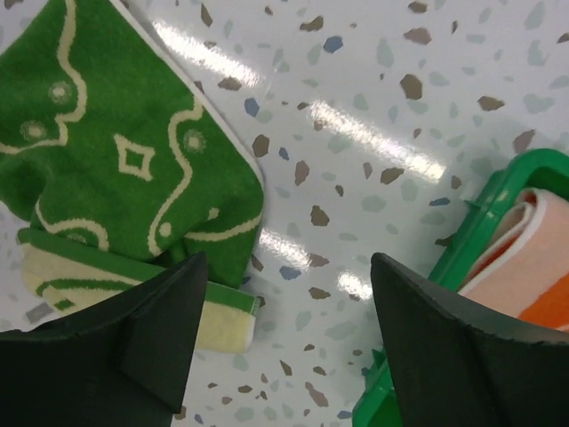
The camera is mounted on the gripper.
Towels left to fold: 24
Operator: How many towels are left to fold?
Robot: 24 towels
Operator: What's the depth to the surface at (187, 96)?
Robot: 0.290 m
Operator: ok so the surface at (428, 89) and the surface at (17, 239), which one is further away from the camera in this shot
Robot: The surface at (17, 239)
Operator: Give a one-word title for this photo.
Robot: Cloths
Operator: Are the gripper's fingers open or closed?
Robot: Open
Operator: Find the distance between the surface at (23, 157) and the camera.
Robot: 0.290 m
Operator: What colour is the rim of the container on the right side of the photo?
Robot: Green
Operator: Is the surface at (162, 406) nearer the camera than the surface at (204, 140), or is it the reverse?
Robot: The surface at (162, 406)
